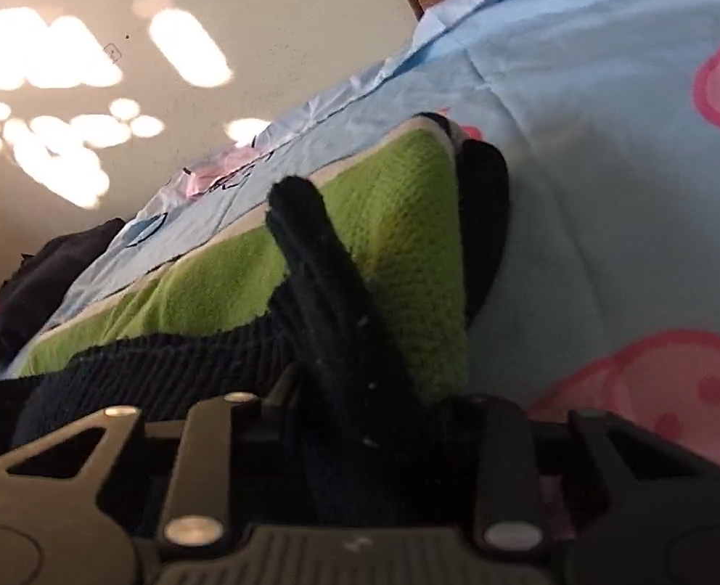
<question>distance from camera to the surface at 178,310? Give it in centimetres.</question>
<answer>22.8</answer>
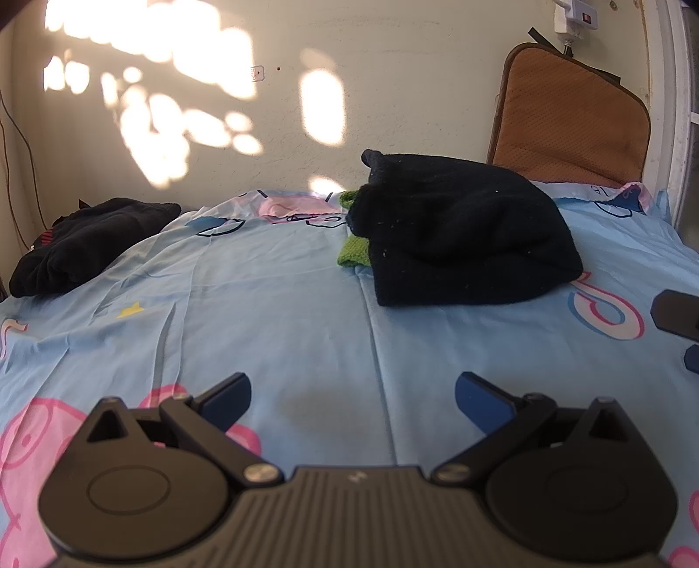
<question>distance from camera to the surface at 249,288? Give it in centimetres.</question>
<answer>25.7</answer>
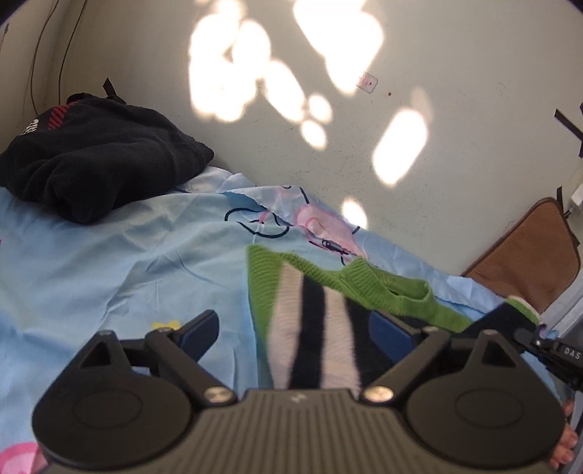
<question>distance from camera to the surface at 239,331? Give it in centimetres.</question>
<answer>19.0</answer>
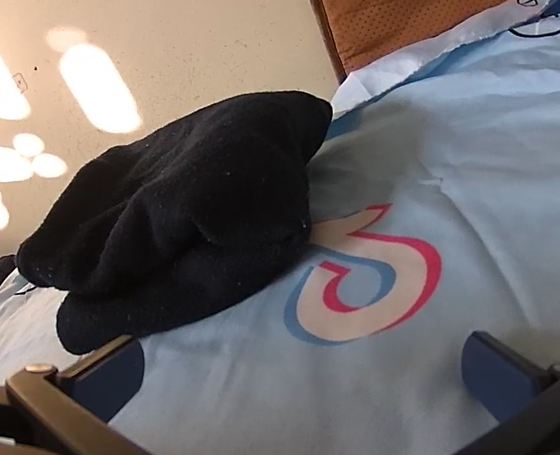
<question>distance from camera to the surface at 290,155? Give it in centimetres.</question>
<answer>25.8</answer>
